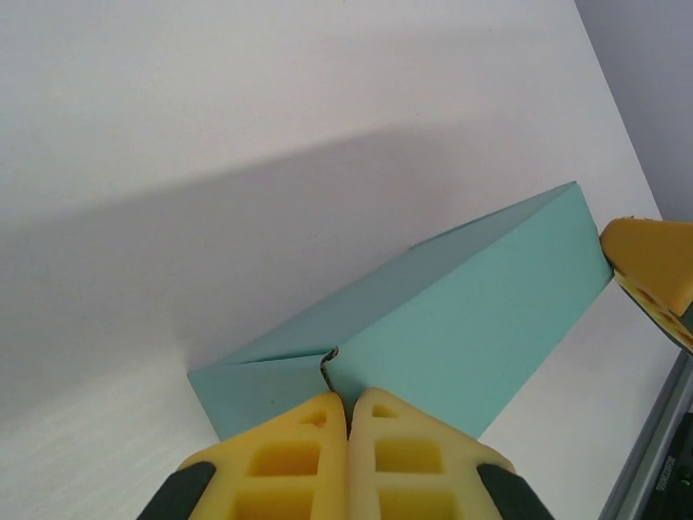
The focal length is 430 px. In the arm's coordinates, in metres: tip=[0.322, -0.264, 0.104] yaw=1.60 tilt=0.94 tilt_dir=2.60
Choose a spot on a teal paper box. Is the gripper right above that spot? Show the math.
Teal paper box: at (448, 327)
Spot straight below the gripper: (252, 407)
Error right in the image ≈ 0.034 m
Error up in the image ≈ 0.023 m
Image right, in the arm's axes = (cos(yaw), sin(yaw)) = (cos(1.60), sin(1.60)) = (-0.029, 1.000)
Image up, in the arm's axes = (-sin(yaw), cos(yaw)) = (-1.000, -0.029)
Move = error right * image right + error up * image up = 0.034 * (-0.029, 1.000) + 0.023 * (-1.000, -0.029) = (-0.024, 0.033) m
Goal = tip + move = (0.322, -0.264) + (-0.024, 0.033) = (0.298, -0.231) m
Length of the move = sqrt((-0.024)^2 + 0.033^2) = 0.041 m
Lined up (within 0.02 m)? 0.041 >= 0.02, so no
